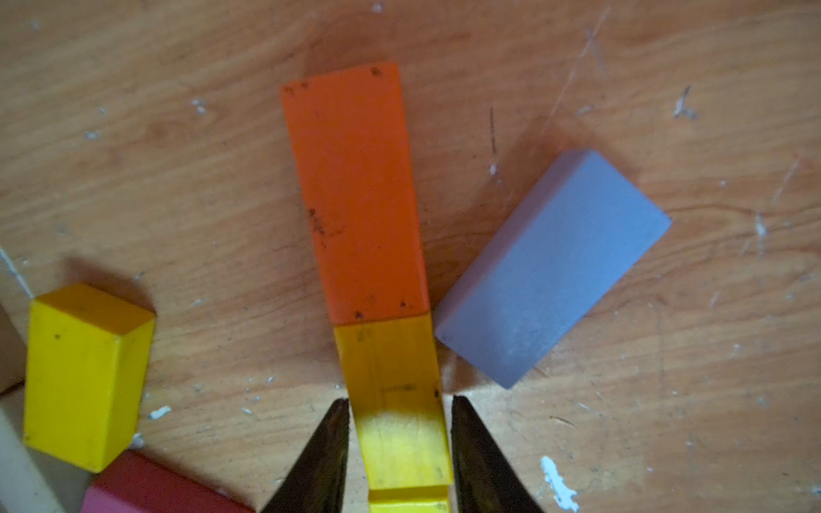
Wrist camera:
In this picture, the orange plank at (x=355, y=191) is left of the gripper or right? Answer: Left.
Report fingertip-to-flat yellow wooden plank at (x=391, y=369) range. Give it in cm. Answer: Roughly 2 cm.
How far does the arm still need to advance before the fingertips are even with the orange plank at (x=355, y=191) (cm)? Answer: Roughly 1 cm.
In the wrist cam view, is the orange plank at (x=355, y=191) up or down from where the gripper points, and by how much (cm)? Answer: Up 7 cm.
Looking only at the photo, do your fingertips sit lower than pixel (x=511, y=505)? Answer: No.
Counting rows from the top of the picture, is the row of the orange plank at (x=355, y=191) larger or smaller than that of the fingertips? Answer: Smaller.
